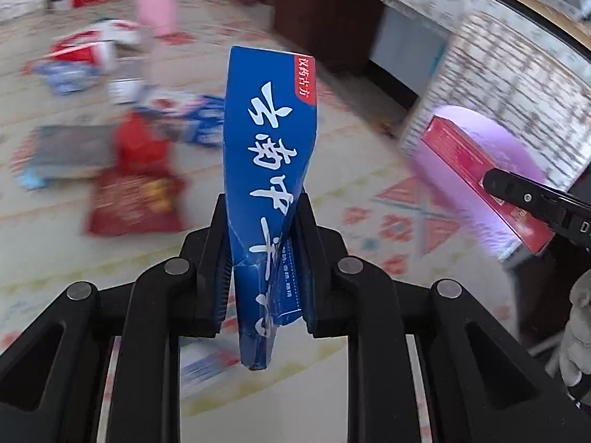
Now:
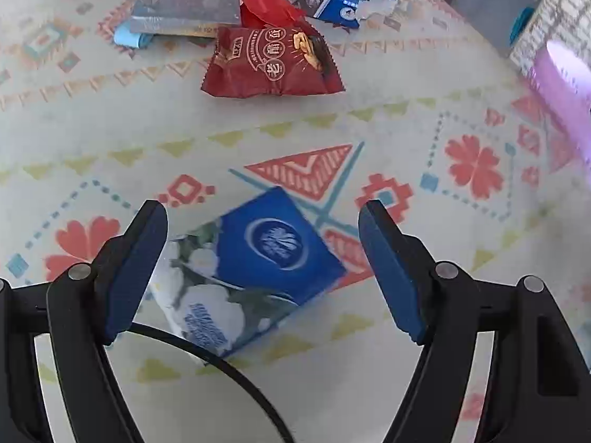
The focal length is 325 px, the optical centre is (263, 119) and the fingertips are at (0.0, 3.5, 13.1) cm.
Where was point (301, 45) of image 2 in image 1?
[155, 192]
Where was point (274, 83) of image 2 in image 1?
[137, 225]
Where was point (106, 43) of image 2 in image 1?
[16, 181]
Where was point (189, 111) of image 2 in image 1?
[83, 244]
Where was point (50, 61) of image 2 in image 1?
out of view
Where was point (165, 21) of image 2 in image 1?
[56, 167]
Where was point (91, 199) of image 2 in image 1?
[20, 316]
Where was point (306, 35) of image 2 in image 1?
[161, 180]
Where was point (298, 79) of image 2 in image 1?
[153, 221]
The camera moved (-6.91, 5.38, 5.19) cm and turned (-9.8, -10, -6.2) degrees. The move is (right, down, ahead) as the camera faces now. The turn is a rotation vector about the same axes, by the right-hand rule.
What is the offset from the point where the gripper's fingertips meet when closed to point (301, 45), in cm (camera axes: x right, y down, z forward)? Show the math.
Match in image 1: (155, 192)
Lens distortion: too large to triangulate
Depth ≈ 20.1 cm
Right of the camera = (x - centre x) × depth / focal length = (301 - 263) × 20.1 / 325 = 2.4 cm
Down from the camera = (y - centre y) × depth / focal length = (45 - 119) × 20.1 / 325 = -4.6 cm
From the fingertips = (right, down, depth) - fingertips = (2.4, -4.6, 20.1) - (0.0, 3.5, 13.1) = (2.4, -8.1, 7.0) cm
Between the fingers? no
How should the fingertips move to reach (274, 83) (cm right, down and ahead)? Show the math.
Match in image 1: (137, 225)
Lens distortion: too large to triangulate
Depth ≈ 20.1 cm
Right of the camera = (x - centre x) × depth / focal length = (274 - 263) × 20.1 / 325 = 0.7 cm
Down from the camera = (y - centre y) × depth / focal length = (83 - 119) × 20.1 / 325 = -2.2 cm
From the fingertips = (right, down, depth) - fingertips = (0.7, -2.2, 20.1) - (0.0, 3.5, 13.1) = (0.7, -5.7, 7.0) cm
Between the fingers? no
